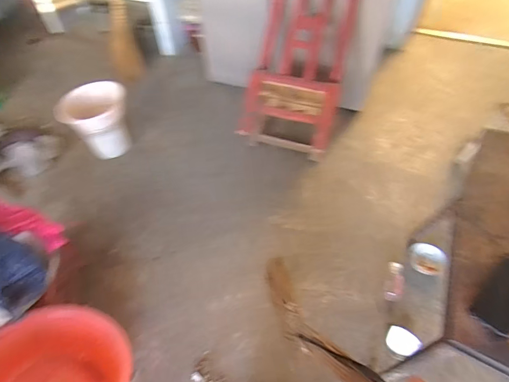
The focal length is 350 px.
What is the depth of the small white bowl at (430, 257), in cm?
140.0
